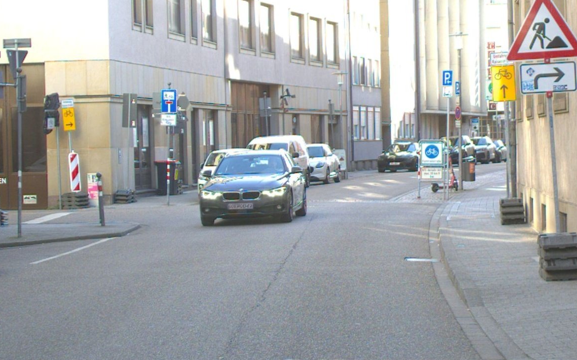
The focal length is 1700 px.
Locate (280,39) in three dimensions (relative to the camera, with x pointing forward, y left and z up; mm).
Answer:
(67742, 327, 5567)

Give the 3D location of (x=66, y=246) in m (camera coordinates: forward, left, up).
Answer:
(27.55, 3.61, -1.07)

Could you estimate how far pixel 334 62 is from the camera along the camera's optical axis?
7607 cm

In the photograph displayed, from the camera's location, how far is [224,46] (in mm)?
59197

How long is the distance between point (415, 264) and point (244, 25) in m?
41.1

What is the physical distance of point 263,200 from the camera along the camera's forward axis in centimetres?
3260

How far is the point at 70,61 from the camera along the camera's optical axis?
155ft

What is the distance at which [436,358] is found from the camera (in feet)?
40.8

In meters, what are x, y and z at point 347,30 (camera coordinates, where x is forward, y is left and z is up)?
(79.08, -2.74, 6.92)

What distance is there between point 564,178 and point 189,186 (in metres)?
28.3

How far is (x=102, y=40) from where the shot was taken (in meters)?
47.1

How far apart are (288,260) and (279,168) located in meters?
13.9

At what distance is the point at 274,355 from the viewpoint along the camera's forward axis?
12370 mm

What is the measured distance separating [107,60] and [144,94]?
4.58 feet

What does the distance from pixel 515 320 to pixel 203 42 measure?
138ft

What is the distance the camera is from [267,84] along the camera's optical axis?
221ft

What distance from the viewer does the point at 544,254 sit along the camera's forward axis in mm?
21328

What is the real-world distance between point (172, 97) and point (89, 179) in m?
3.21
